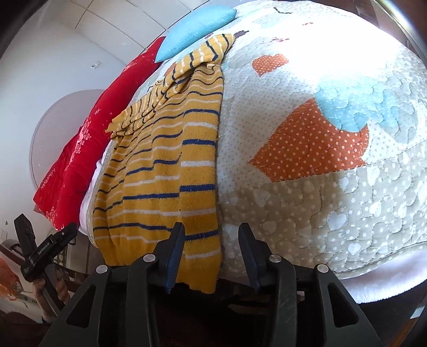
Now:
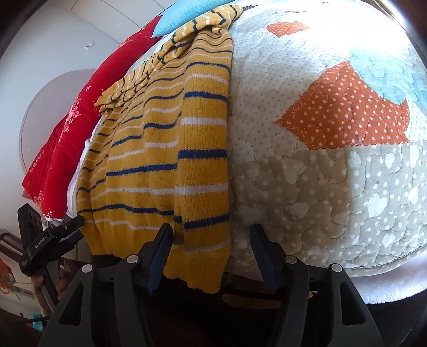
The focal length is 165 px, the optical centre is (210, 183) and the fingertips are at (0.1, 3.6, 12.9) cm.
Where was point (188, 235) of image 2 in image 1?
[187, 245]
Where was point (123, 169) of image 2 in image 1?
[138, 194]
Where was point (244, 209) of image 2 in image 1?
[229, 227]
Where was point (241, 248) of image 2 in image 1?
[231, 258]
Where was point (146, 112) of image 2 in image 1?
[154, 149]
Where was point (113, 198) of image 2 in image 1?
[129, 217]
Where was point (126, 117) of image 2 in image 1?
[136, 147]
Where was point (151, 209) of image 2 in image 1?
[161, 226]
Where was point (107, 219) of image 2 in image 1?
[123, 235]
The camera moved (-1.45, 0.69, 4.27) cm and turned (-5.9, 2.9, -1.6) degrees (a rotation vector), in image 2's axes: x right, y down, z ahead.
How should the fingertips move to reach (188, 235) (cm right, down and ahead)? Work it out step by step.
Same point in image 1: (187, 245)
Lens distortion: small
Corrected for the turn = (187, 245) rotated by (5.9, -2.9, 1.6) degrees = (178, 226)
Shift in x = 178 - 188 = -10 px
Pixels from centre = 178 - 210 = -32 px
Depth = (focal length * move right - pixels from centre * move ahead) / shift = (165 * (-1.45) - (-32) * 4.27) / (-10) = (-239.25 - (-136.64)) / (-10) = -102.61 / (-10) = 10.3 cm
Right of the camera ~ -1.5 cm
Down from the camera ~ 3.3 cm
From the fingertips = (right, down, depth) - fingertips = (-1.5, 3.3, 10.3) - (0.1, 3.6, 12.9) = (-1.6, -0.3, -2.6) cm
Between the fingers? maybe
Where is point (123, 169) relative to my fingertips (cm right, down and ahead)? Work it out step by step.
Same point in image 1: (138, 194)
Lens distortion: too large to triangulate
Depth by eye ~ 16.4 cm
Right of the camera ~ -9.7 cm
Down from the camera ~ -1.6 cm
From the fingertips = (right, down, depth) - fingertips = (-9.7, -1.6, 16.4) - (0.1, 3.6, 12.9) = (-9.8, -5.2, 3.5) cm
Between the fingers? no
